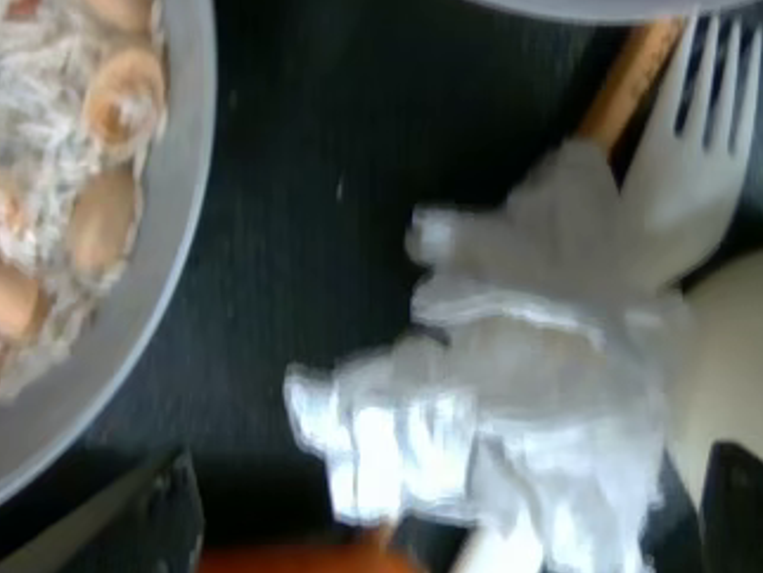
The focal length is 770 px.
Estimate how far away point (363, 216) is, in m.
0.146
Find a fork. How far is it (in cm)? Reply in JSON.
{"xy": [683, 181], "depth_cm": 14.6}
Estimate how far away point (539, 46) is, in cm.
14.0
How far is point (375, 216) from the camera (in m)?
0.146
